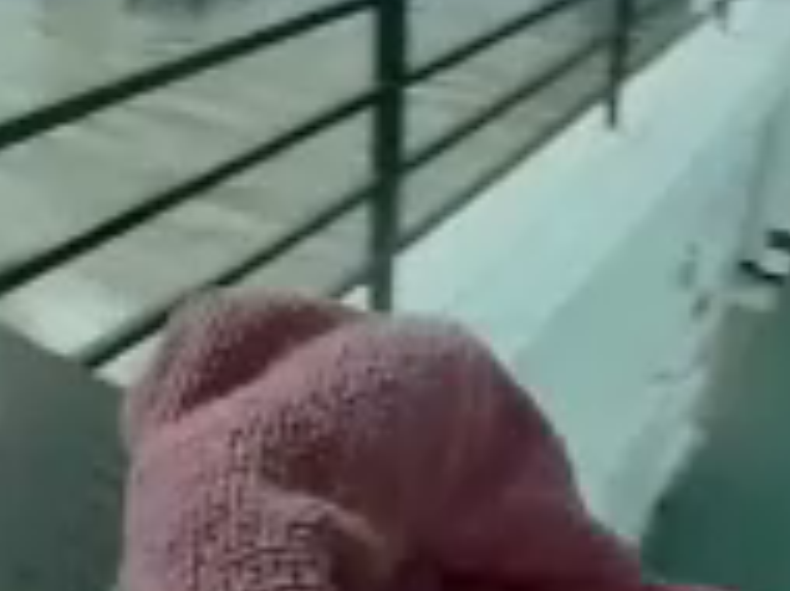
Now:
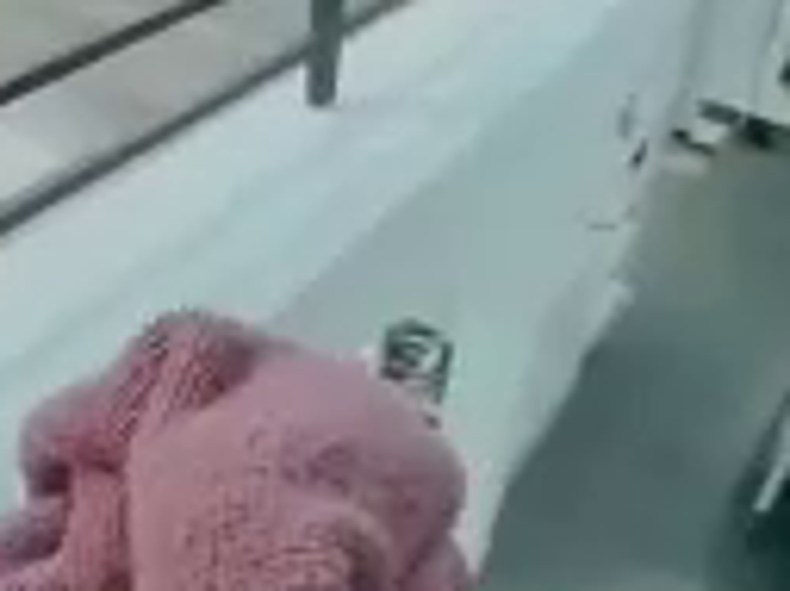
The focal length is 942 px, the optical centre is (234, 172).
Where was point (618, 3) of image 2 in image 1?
[671, 178]
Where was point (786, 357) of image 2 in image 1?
out of view
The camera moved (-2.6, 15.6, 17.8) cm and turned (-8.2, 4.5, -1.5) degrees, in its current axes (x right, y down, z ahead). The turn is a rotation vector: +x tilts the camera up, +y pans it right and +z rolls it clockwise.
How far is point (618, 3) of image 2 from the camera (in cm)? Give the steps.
In image 1: (671, 178)
Lens distortion: too large to triangulate
Estimated depth ~ 246.2 cm
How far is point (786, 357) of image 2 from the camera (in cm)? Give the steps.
In image 1: out of view, so can't triangulate
Estimated depth ~ 576.0 cm
